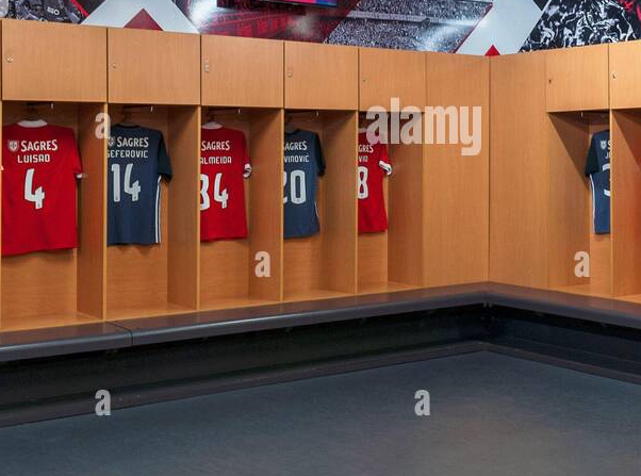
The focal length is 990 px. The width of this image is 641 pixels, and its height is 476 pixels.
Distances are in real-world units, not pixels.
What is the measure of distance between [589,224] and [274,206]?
2.55m

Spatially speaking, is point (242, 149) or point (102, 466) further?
point (242, 149)

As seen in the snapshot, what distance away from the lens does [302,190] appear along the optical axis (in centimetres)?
733

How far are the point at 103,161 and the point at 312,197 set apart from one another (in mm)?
1709

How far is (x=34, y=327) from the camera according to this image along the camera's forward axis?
236 inches

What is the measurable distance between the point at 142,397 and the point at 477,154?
3428 millimetres

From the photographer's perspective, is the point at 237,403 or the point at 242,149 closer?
the point at 237,403

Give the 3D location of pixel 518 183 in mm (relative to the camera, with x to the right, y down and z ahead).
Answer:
(1568, -429, 7694)

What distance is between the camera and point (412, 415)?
5.36 metres

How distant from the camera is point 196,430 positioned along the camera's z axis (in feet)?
17.0

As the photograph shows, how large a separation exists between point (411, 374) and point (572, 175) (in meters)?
2.23

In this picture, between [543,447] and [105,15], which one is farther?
[105,15]

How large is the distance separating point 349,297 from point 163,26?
228cm

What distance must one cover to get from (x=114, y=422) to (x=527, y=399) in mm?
2287

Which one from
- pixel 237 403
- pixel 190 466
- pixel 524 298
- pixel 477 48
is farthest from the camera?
pixel 477 48

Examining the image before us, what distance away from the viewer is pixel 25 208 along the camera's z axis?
20.6ft

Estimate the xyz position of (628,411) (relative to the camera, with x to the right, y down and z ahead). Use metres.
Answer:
(1.70, 0.96, 5.35)

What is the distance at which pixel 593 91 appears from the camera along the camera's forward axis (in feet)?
23.0

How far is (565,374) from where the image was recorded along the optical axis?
633cm

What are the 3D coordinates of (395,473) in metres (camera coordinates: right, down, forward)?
(0.33, 1.02, 4.35)

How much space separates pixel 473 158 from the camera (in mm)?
7838

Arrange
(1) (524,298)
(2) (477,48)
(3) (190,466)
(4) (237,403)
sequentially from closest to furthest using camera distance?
(3) (190,466) < (4) (237,403) < (1) (524,298) < (2) (477,48)

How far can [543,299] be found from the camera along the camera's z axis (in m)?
6.73
